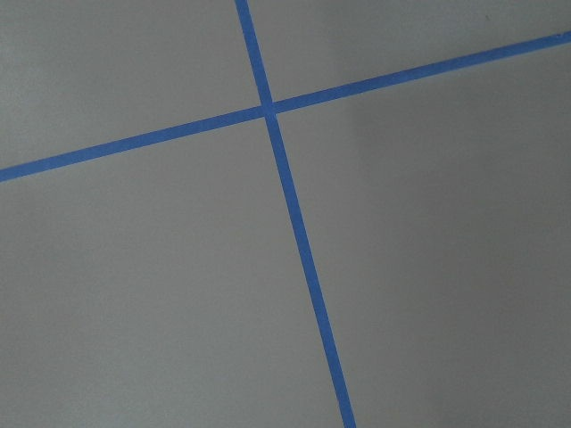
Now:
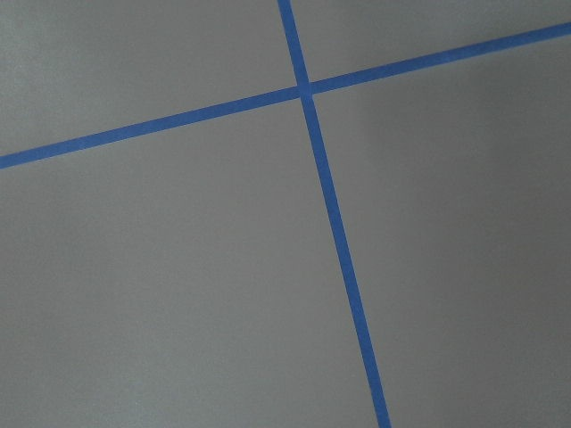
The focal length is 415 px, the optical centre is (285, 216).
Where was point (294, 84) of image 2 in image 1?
[258, 104]
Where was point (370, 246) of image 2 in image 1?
[336, 260]
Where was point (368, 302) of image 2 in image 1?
[334, 316]
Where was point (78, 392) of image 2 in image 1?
[45, 415]
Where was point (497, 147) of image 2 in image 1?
[455, 162]
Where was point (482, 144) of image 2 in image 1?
[440, 159]
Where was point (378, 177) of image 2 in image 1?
[342, 193]
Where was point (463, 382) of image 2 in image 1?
[429, 391]
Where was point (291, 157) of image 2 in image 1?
[256, 175]
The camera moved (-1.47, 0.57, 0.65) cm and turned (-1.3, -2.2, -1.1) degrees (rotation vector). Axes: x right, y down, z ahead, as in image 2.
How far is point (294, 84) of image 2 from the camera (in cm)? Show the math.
In image 1: (258, 104)
Lens distortion: small
Corrected for the turn = (258, 104) rotated by (1.3, 2.2, 1.1) degrees = (276, 94)
Shift in x = 276 - 294 = -18 px
Pixels from centre = 276 - 285 = -9 px
Depth = (focal length · move right - pixels from centre · move ahead) / shift = (415 · (-1.47) - (-9) · 0.65) / (-18) = (-610.05 - (-5.85)) / (-18) = -604.2 / (-18) = 33.6 cm
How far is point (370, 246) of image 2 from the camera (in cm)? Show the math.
In image 1: (336, 260)
Lens distortion: small
Corrected for the turn = (336, 260) rotated by (1.3, 2.2, 1.1) degrees = (351, 252)
Shift in x = 351 - 370 = -19 px
Pixels from centre = 351 - 285 = 66 px
Depth = (focal length · move right - pixels from centre · move ahead) / shift = (415 · (-1.47) - 66 · 0.65) / (-19) = (-610.05 - 42.9) / (-19) = -652.95 / (-19) = 34.4 cm
